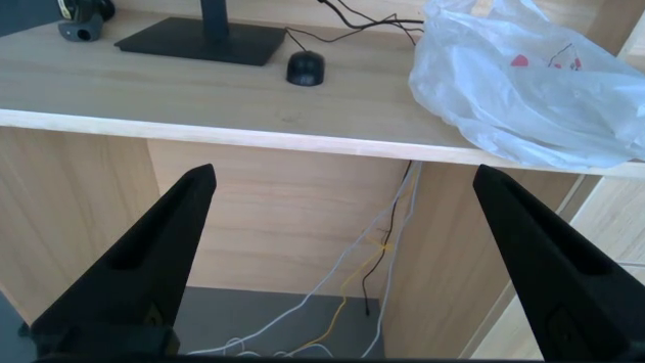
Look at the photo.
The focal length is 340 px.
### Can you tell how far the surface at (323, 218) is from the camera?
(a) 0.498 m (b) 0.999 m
b

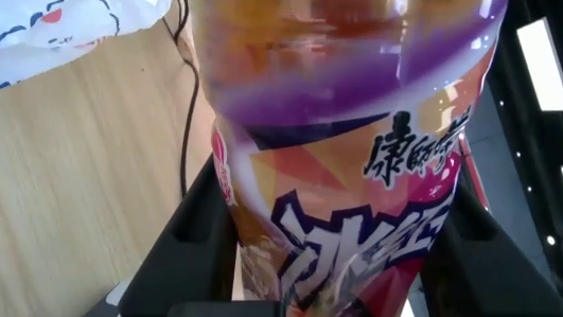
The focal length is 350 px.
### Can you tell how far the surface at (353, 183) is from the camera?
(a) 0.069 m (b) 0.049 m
a

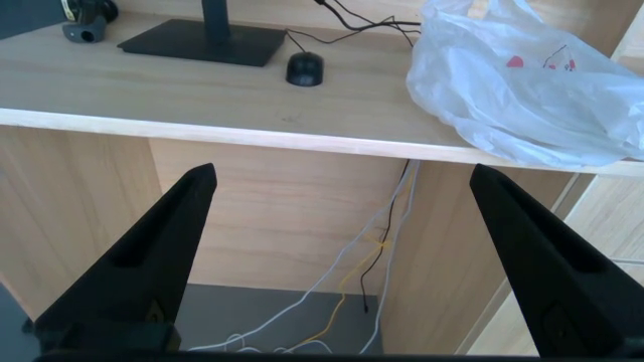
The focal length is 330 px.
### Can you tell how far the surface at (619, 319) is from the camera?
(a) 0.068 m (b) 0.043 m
a

